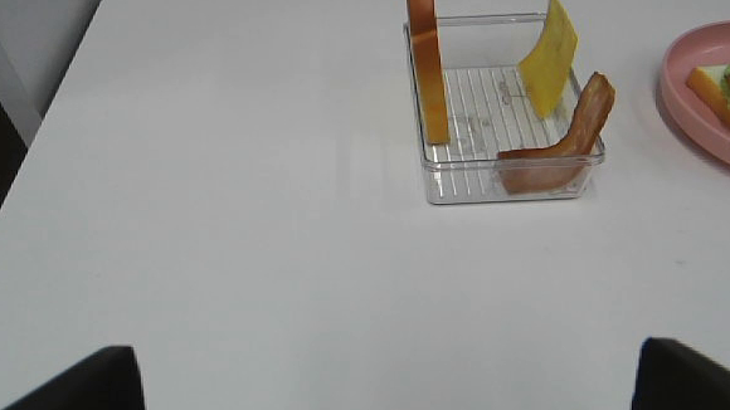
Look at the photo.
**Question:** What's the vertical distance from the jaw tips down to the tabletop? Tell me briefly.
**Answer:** The fingertips are 24.6 cm off the tabletop.

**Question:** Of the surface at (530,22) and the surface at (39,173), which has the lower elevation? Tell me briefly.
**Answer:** The one that's lower is the surface at (39,173).

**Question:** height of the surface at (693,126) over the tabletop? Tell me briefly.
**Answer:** The surface at (693,126) is 2.6 cm above the tabletop.

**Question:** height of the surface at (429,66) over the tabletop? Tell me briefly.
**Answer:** Relative to the tabletop, the height of the surface at (429,66) is 8.0 cm.

